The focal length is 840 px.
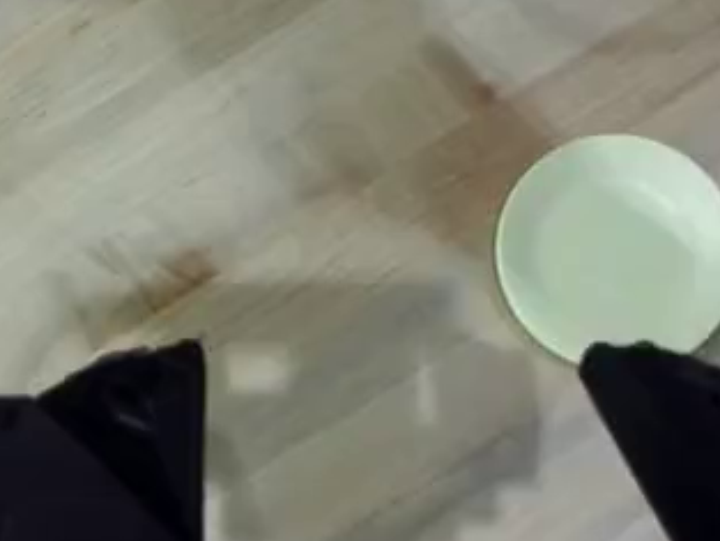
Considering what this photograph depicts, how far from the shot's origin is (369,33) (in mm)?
435

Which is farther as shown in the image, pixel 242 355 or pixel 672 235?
pixel 672 235

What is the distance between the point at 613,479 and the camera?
1.399ft

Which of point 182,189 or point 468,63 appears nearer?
point 182,189

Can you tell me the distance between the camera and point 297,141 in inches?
16.68

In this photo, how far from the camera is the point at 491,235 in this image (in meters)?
0.43

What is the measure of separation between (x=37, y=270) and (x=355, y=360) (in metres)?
0.16

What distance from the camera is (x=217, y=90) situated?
42.1cm

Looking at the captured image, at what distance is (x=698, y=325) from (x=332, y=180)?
186mm

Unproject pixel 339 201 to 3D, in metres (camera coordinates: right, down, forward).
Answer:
(-0.011, -0.034, 0.423)

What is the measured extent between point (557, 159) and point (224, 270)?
0.563 ft

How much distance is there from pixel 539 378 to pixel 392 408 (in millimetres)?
72

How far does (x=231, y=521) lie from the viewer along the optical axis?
0.40 m

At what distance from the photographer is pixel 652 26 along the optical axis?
456 mm

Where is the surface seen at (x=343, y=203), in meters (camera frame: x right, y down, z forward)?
(-0.009, -0.033, 0.423)

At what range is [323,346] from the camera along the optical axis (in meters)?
0.41

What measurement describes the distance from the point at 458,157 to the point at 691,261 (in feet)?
0.39

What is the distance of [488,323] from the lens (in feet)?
1.40

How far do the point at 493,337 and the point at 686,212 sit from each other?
0.358 feet

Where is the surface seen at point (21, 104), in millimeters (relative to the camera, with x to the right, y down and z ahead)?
(-171, -85, 406)
